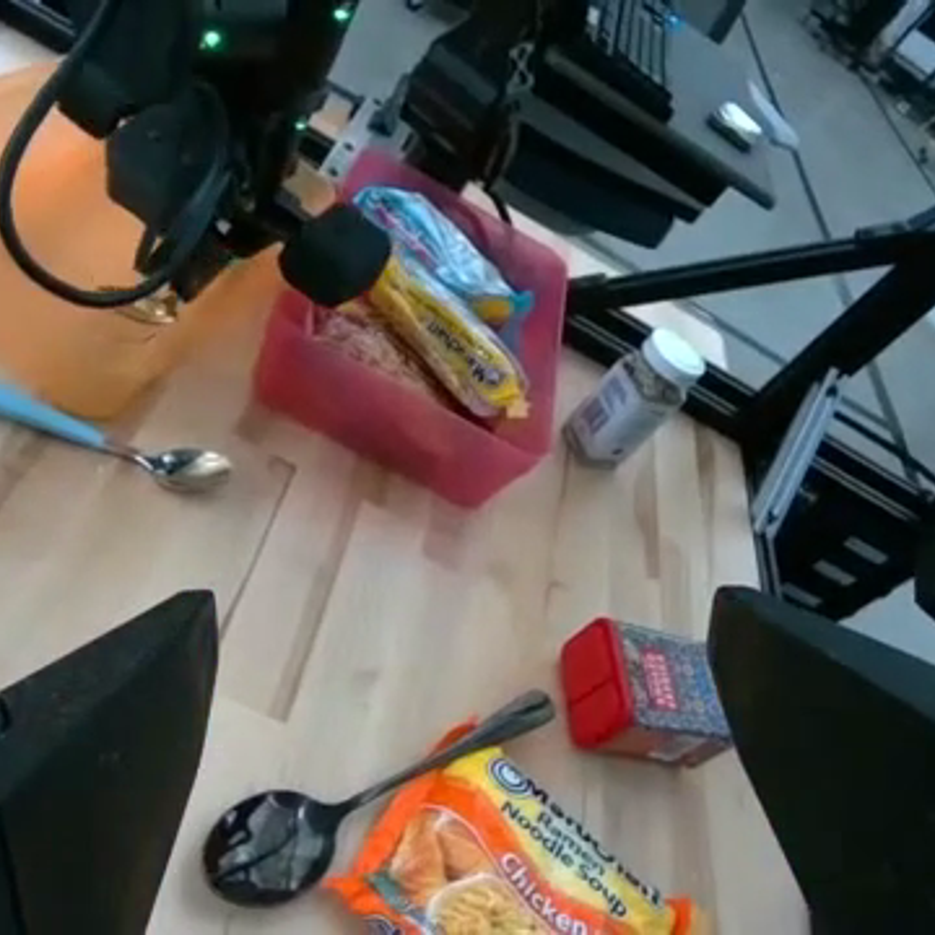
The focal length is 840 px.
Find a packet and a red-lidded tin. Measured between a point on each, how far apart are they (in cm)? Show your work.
Packet: at (479, 866), depth ≈ 35.7 cm
Red-lidded tin: at (640, 697), depth ≈ 44.5 cm
Offset in the image plane ≈ 10.6 cm
Depth offset = 44.5 − 35.7 = 8.8 cm
Straight-line distance = √(offset in the image plane² + depth offset²) = √(10.6² + 8.8²) = 13.8 cm
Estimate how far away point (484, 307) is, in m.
0.56
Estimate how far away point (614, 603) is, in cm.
55.2
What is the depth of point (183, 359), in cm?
50.9
